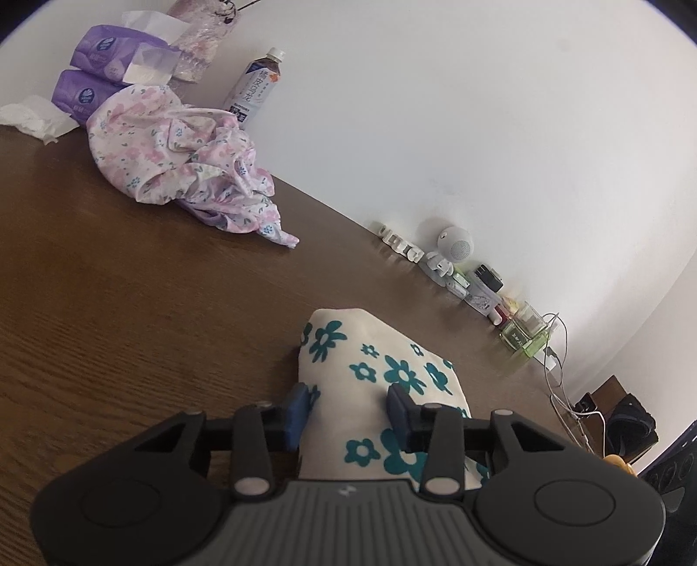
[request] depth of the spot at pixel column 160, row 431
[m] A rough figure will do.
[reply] ~0.08 metres
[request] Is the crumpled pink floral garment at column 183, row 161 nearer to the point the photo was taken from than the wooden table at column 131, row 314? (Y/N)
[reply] N
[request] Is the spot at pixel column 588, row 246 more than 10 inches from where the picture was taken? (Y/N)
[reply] Y
